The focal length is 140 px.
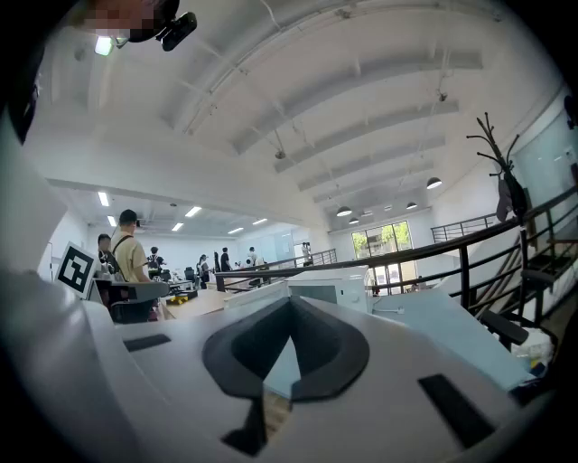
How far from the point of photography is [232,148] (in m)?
2.697

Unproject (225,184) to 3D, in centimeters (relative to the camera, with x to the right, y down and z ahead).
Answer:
(-134.6, -94.6, 257.2)

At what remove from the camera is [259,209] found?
3.300 m

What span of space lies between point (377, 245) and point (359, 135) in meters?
4.198

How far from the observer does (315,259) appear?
17.215 ft

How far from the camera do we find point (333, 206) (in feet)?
20.189

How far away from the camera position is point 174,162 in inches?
67.92

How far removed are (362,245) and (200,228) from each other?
6.785 metres

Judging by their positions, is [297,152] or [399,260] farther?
[297,152]

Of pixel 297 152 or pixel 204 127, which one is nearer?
pixel 204 127

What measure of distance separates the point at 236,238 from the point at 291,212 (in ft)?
9.662

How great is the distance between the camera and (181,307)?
3.510ft

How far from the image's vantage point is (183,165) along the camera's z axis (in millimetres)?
1864

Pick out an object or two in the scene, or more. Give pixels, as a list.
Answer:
- microwave (329,288)

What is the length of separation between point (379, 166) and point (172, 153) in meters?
5.586

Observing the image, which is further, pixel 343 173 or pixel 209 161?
pixel 343 173

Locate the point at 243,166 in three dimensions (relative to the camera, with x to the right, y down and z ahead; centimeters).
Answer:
(-114.7, -153.2, 303.8)

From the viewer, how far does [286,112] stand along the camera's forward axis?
2085 millimetres
